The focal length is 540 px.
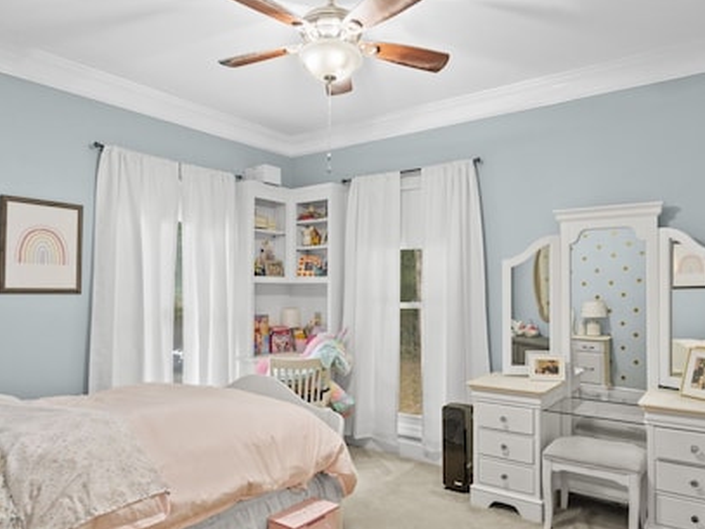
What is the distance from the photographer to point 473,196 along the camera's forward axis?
4041 millimetres

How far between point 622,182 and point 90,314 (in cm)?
354

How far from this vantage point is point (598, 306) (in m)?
3.41

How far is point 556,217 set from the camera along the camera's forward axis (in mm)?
3563

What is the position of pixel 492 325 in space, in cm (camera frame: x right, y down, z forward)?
(103, 44, 399)

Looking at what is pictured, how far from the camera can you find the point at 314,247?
4.98m

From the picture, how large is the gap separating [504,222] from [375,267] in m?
1.14

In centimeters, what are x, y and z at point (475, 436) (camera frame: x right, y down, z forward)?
(79, 109, 347)

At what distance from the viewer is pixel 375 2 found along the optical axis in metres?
2.10

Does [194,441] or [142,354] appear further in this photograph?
[142,354]

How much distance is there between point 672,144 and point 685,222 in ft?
1.58

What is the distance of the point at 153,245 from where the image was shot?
153 inches

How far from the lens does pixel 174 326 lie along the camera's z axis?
4.05 meters

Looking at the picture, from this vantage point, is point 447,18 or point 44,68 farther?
point 44,68

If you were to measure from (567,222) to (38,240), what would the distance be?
10.9 ft

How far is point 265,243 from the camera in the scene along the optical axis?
503 centimetres

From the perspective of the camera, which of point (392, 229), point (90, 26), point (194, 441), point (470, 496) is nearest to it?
point (194, 441)

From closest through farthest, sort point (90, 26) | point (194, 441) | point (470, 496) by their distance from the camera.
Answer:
point (194, 441), point (90, 26), point (470, 496)

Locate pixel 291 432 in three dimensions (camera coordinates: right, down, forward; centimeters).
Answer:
(-30, 83, 271)

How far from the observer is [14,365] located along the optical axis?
3201mm

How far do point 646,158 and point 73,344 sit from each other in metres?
3.80

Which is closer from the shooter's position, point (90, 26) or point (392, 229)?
point (90, 26)

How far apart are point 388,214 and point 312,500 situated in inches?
96.1
